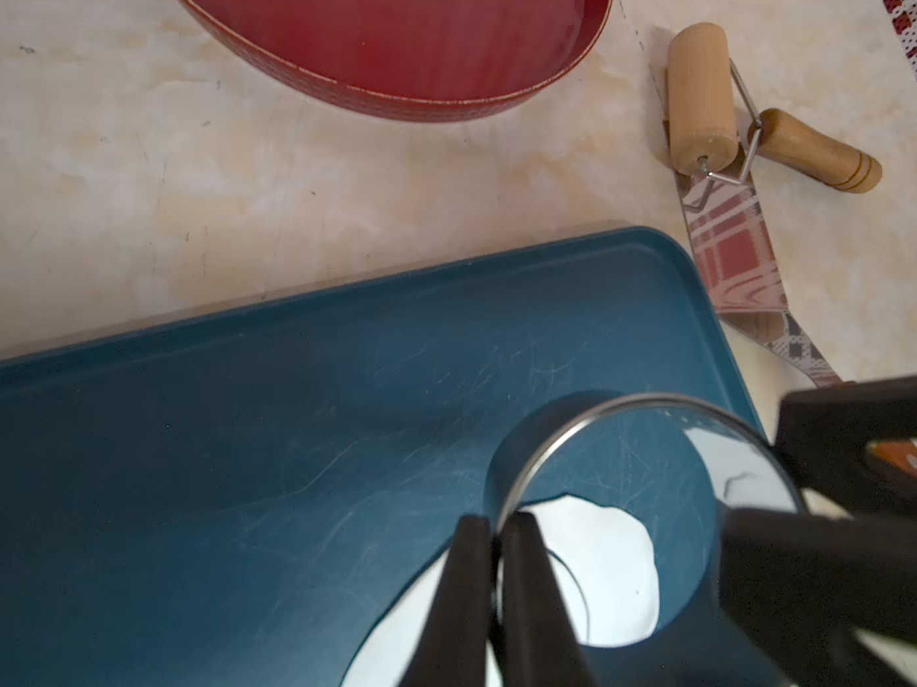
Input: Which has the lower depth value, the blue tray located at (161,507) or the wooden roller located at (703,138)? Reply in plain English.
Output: Looks like the blue tray.
